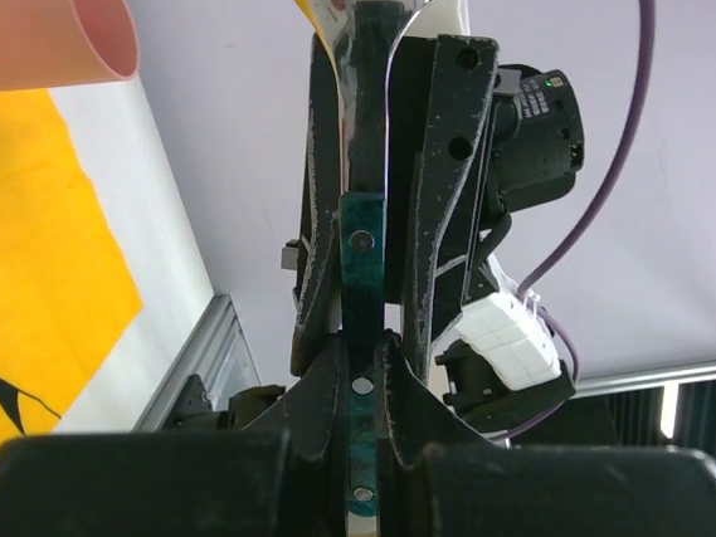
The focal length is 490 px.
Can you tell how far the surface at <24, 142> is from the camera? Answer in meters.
Around 0.427 meters.
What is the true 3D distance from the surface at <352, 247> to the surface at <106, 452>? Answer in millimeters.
Around 93 millimeters.
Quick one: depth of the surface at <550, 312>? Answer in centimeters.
Around 88.1 centimeters.
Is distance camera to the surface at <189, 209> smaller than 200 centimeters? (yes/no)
Yes.
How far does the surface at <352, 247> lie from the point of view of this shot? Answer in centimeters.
Around 12.4 centimeters.
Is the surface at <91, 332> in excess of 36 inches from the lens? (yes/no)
No.
